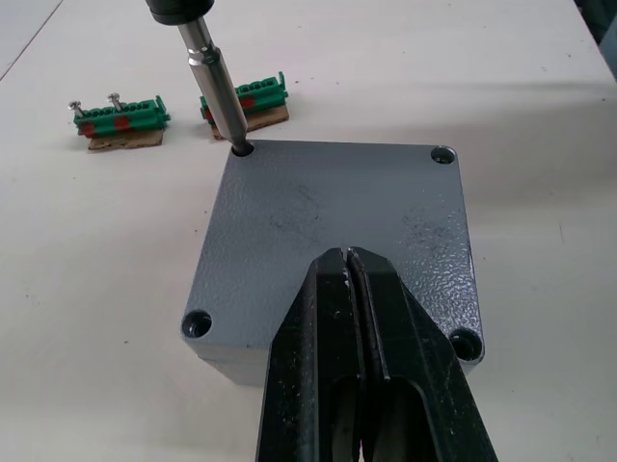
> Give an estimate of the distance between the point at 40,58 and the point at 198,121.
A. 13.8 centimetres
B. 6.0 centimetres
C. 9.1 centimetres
A
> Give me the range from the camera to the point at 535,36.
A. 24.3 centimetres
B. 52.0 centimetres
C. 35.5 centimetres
A
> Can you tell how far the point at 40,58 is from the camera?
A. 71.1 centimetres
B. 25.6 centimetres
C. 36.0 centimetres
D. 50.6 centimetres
B
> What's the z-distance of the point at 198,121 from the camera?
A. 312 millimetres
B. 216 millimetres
B
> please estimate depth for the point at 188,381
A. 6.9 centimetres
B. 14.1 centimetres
B
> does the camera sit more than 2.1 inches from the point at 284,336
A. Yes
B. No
A
